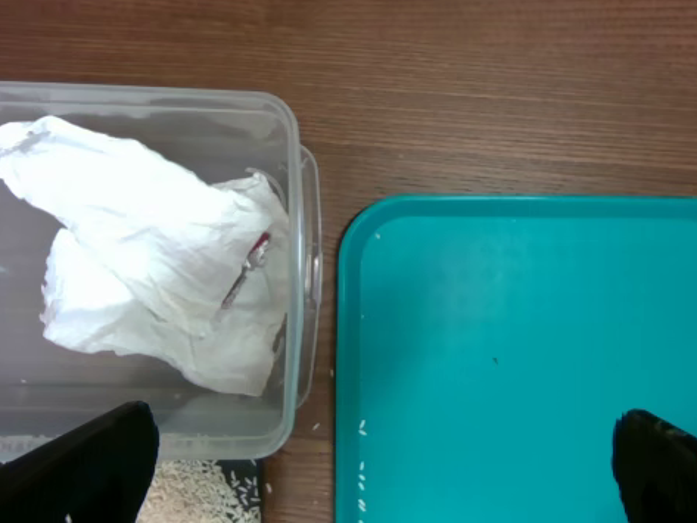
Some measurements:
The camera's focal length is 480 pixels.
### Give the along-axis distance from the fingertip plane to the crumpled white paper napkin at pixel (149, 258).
0.190 m

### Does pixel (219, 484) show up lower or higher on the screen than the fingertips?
lower

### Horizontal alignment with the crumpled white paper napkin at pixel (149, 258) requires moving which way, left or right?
left

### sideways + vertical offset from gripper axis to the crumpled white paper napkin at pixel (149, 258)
left by 0.145 m; down by 0.055 m

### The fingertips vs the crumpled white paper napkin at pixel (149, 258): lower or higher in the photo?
lower

